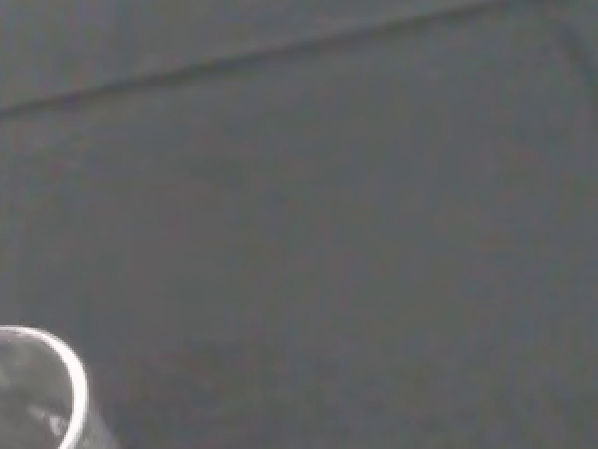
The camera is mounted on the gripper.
[request] Tell me whether pixel (160,263) is closer to the camera than pixel (88,428). (Y/N)
[reply] N
[request] If you measured straight from pixel (593,356) to pixel (457,67) with a ruler, what would you get?
[reply] Roughly 16.3cm.
[request] Give me the depth of pixel (457,67).
[reply] Roughly 51.4cm.
[request] Estimate the camera's range to pixel (593,356).
[reply] 39.8cm, roughly.
[request] Pixel (280,76) vs pixel (408,325): how much deeper into the scene is the first?
[reply] The gap is 11.1cm.
[request] In this picture, how far from the camera is pixel (465,201)?
[reply] Close to 45.9cm.
[request] How far is pixel (88,428) located from pixel (280,76)?
[reply] That's roughly 26.5cm.
